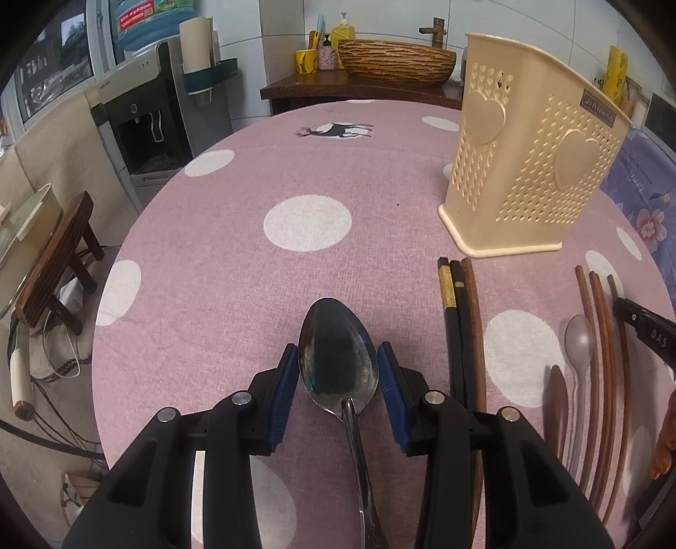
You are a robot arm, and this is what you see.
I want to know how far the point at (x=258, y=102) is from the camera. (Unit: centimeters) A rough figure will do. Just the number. 68
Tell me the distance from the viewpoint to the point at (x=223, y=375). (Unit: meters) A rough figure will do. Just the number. 0.13
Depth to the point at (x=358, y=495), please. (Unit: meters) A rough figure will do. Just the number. 0.09
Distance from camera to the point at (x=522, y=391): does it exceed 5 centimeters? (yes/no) Yes
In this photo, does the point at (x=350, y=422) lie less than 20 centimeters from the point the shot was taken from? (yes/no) Yes
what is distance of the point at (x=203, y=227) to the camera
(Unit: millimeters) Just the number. 202
